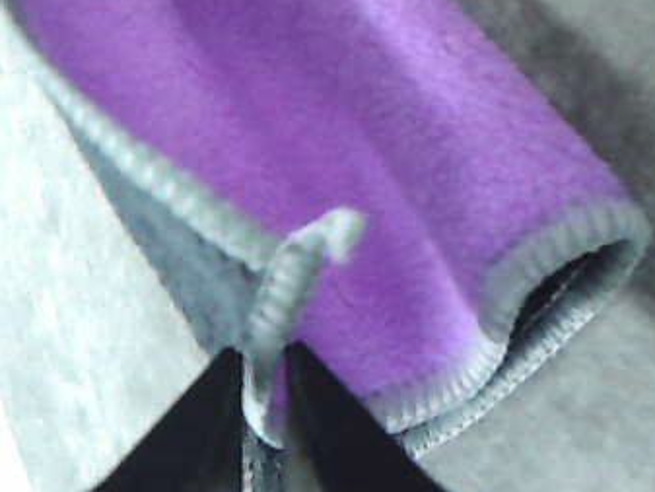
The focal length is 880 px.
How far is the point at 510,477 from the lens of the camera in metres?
0.158

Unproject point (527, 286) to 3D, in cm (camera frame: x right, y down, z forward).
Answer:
(2.6, 0.5, 12.0)

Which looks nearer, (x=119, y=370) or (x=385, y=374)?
(x=385, y=374)

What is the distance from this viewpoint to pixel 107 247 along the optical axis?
0.288 meters

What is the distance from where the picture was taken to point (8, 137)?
0.359 m

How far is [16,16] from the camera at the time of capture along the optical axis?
0.527 feet

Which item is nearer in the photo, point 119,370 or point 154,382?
point 154,382

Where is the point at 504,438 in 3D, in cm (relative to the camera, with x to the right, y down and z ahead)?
(3.0, 3.3, 15.7)

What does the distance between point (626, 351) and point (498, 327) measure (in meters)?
0.023

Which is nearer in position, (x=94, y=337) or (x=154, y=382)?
(x=154, y=382)

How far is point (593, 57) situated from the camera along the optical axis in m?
0.130

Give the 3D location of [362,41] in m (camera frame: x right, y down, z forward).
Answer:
(0.006, -0.033, 0.142)

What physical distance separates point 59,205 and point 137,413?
0.086m

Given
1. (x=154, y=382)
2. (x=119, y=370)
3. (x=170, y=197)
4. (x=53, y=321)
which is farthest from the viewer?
(x=53, y=321)

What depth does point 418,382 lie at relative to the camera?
0.428 feet

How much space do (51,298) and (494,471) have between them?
0.228 metres

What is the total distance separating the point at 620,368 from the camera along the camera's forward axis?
0.136 meters

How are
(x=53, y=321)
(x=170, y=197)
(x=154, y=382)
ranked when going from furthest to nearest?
1. (x=53, y=321)
2. (x=154, y=382)
3. (x=170, y=197)

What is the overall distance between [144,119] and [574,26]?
0.072 metres

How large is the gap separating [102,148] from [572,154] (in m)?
0.078

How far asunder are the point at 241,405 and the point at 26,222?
0.864 ft

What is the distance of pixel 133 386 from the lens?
28.7 cm

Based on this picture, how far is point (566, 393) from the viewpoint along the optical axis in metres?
0.145
